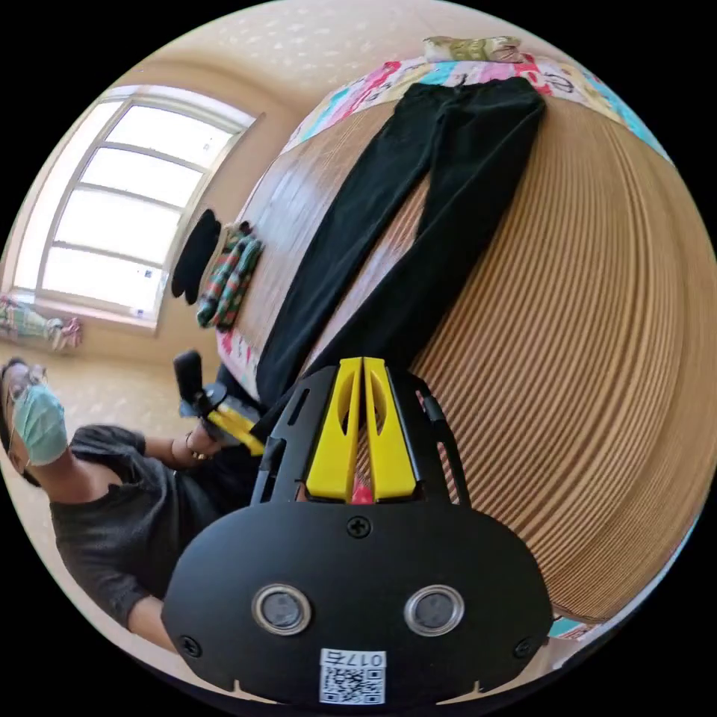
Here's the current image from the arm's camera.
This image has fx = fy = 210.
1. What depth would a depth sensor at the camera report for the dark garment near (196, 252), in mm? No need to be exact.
roughly 708 millimeters
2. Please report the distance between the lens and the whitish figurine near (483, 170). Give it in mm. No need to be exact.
not in the image
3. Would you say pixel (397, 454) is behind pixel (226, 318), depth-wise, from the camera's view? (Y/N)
N
